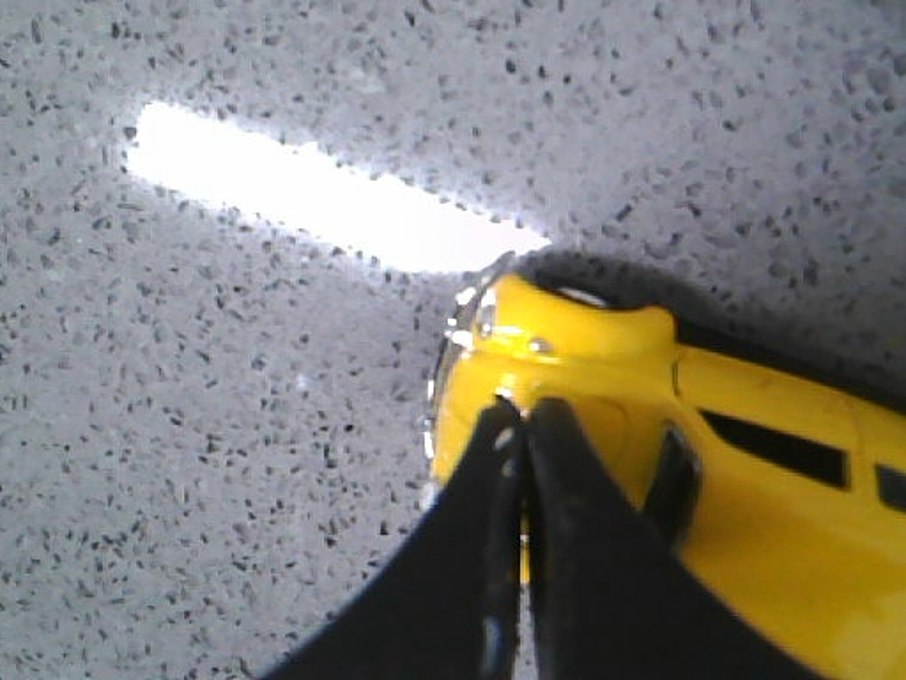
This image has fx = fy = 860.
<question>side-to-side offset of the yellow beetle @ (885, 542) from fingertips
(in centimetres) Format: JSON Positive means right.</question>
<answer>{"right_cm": 4.7}</answer>
